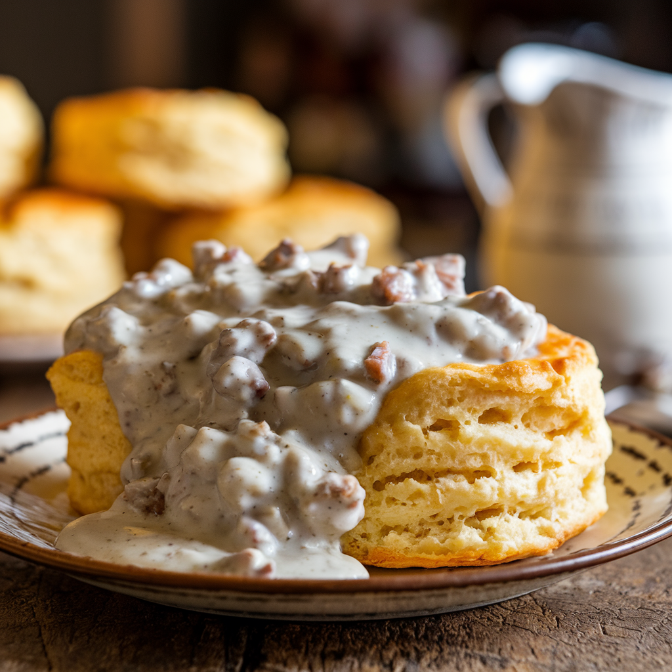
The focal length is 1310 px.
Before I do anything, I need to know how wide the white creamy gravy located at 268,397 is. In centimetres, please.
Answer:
8 cm
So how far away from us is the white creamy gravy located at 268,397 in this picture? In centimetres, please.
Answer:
20 cm
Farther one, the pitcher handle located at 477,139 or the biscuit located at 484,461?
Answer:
The pitcher handle
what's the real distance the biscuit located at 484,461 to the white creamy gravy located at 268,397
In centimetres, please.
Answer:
3 cm
